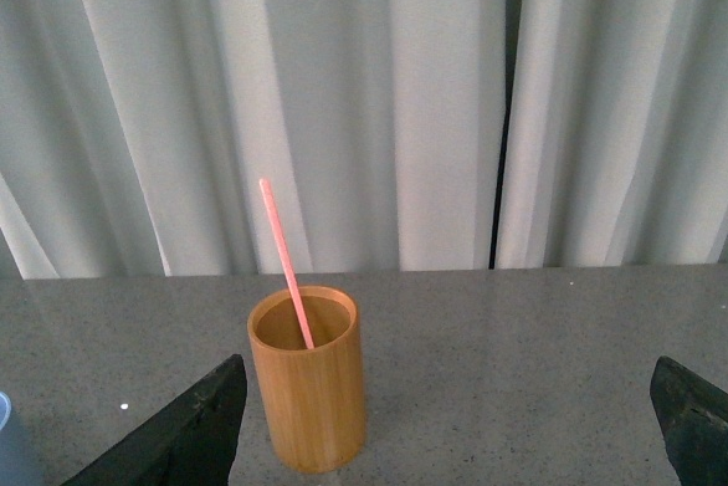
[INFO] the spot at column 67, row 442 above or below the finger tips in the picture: Below.
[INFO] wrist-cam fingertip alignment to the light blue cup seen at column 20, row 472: 26.9 cm to the left and 22.7 cm down.
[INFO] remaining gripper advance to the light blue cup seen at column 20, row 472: 14.1 cm.
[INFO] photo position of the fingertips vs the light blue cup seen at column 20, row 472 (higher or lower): Higher.
